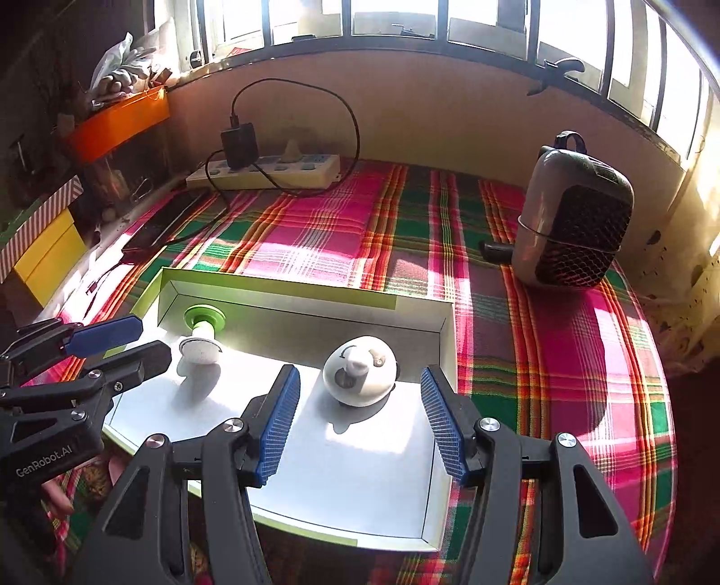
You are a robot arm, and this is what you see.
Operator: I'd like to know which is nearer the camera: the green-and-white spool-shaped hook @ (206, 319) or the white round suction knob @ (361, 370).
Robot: Should be the white round suction knob.
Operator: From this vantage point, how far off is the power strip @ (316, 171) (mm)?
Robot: Depth: 335 mm.
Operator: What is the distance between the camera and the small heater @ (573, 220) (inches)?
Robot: About 6.4 in from the camera.
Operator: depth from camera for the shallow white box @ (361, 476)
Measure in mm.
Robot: Its depth is about 135 mm.
